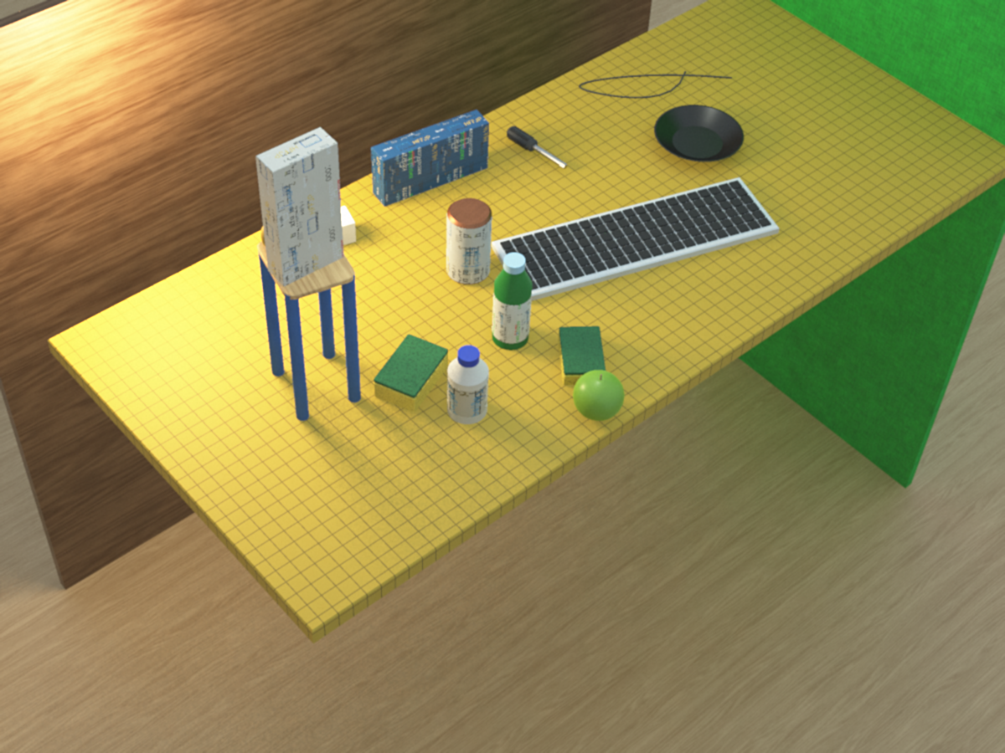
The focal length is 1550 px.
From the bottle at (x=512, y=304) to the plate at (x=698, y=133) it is 2.0 feet.
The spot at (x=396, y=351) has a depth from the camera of 7.2 feet.
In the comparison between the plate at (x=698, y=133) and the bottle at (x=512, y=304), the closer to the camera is the bottle.
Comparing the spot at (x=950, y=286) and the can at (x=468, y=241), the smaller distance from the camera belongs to the can at (x=468, y=241).
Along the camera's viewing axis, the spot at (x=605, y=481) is 10.6 feet out.
